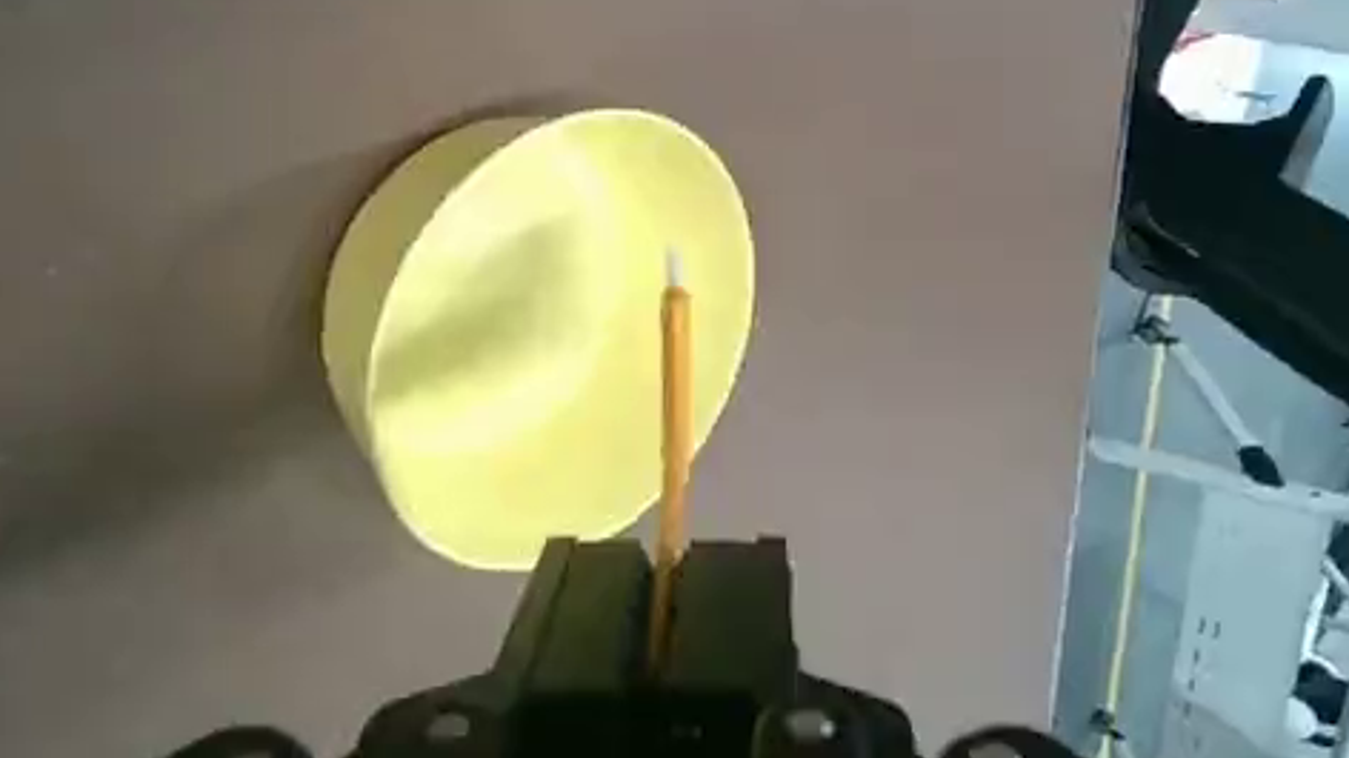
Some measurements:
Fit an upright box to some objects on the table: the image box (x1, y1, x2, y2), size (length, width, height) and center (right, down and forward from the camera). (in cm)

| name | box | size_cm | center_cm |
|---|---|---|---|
| yellow bowl | [323, 109, 755, 569] | [11.5, 11.2, 4.6] | [-3.8, -1.6, 29.0] |

